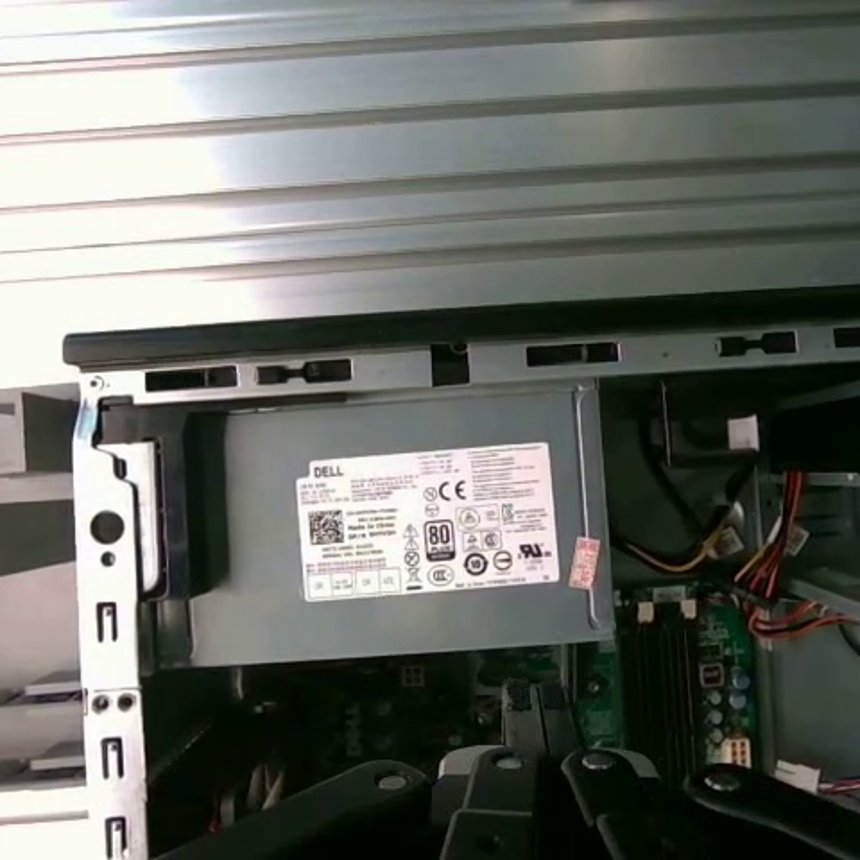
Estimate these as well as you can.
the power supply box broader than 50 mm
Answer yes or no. yes
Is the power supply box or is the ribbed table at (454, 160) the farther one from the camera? ribbed table
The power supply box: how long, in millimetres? 114
